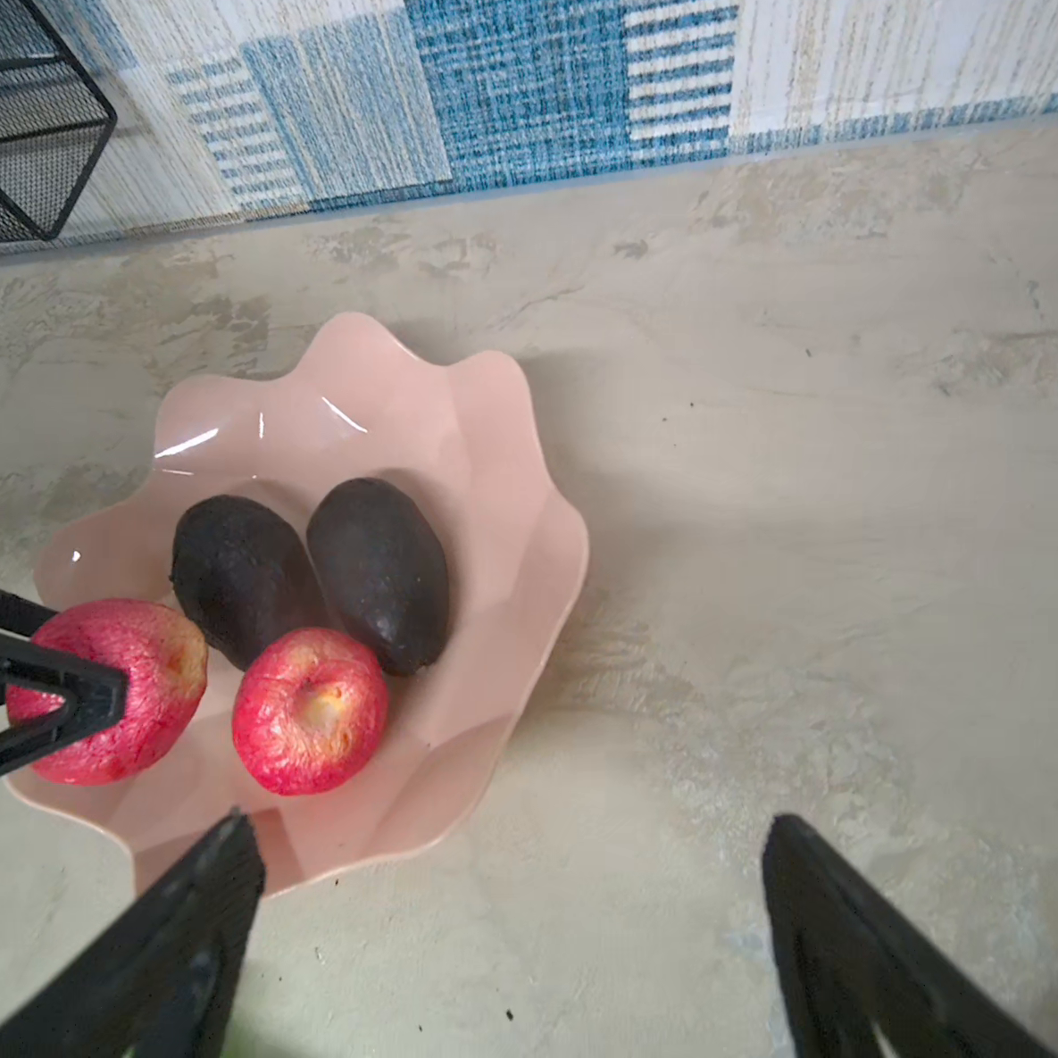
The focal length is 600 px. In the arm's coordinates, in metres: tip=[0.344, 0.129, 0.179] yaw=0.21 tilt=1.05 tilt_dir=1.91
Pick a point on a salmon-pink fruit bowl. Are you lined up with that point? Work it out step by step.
Salmon-pink fruit bowl: pixel (497, 505)
Going straight down, the gripper lands at: (602, 899)
Error right in the picture ≈ -0.033 m
Error up in the picture ≈ 0.149 m
Picture right, in the arm's axes = (cos(yaw), sin(yaw)) = (cos(0.21), sin(0.21)) = (0.978, 0.208)
Picture up, in the arm's axes = (-sin(yaw), cos(yaw)) = (-0.208, 0.978)
Move = error right * picture right + error up * picture up = -0.033 * (0.978, 0.208) + 0.149 * (-0.208, 0.978) = (-0.063, 0.139) m
New position = tip + move = (0.344, 0.129) + (-0.063, 0.139) = (0.281, 0.268) m
Length of the move = sqrt((-0.063)^2 + 0.139^2) = 0.153 m
Lined up (within 0.02 m)? 0.153 >= 0.02, so no
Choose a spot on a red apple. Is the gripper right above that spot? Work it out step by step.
Red apple: pixel (309, 710)
Going straight down, the gripper lands at: (602, 899)
Error right in the picture ≈ -0.096 m
Error up in the picture ≈ 0.056 m
Picture right, in the arm's axes = (cos(yaw), sin(yaw)) = (cos(0.21), sin(0.21)) = (0.978, 0.208)
Picture up, in the arm's axes = (-sin(yaw), cos(yaw)) = (-0.208, 0.978)
Move = error right * picture right + error up * picture up = -0.096 * (0.978, 0.208) + 0.056 * (-0.208, 0.978) = (-0.106, 0.035) m
New position = tip + move = (0.344, 0.129) + (-0.106, 0.035) = (0.238, 0.164) m
Length of the move = sqrt((-0.106)^2 + 0.035^2) = 0.112 m
Lined up (within 0.02 m)? 0.112 >= 0.02, so no
